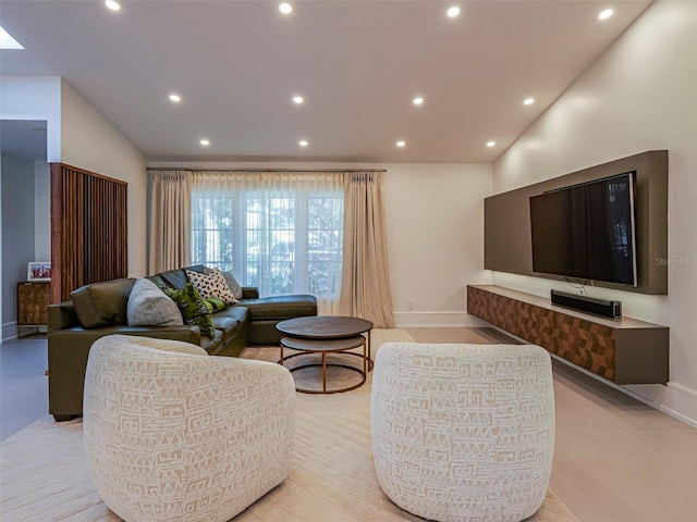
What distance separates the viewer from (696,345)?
8.38 ft

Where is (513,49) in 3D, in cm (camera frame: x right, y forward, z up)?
(147, 333, 188)

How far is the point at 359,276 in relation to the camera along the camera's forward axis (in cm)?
548

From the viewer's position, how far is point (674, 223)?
106 inches

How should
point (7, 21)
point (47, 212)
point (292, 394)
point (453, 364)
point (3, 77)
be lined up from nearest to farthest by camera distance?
1. point (453, 364)
2. point (292, 394)
3. point (7, 21)
4. point (3, 77)
5. point (47, 212)

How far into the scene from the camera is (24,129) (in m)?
3.95

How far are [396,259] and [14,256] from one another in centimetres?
513

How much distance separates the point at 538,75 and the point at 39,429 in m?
5.04

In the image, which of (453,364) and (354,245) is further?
(354,245)

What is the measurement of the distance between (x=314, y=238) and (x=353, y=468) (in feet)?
12.9

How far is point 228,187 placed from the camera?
218 inches

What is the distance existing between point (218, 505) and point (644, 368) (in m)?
2.93

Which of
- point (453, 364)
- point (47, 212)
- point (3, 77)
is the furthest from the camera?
point (47, 212)

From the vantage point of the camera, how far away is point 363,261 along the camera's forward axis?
5496 millimetres

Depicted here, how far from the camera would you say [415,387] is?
60.2 inches

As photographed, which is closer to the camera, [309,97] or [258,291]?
[309,97]

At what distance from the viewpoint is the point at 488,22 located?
3.04 m

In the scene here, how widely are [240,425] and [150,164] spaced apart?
16.7ft

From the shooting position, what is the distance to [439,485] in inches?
59.7

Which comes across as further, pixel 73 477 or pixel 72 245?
pixel 72 245

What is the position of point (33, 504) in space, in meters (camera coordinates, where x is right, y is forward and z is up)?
(-1.44, 1.71, -1.11)

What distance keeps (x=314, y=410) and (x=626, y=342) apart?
7.64 feet

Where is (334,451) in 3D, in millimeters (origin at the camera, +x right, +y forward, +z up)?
(-79, 2176, -1108)
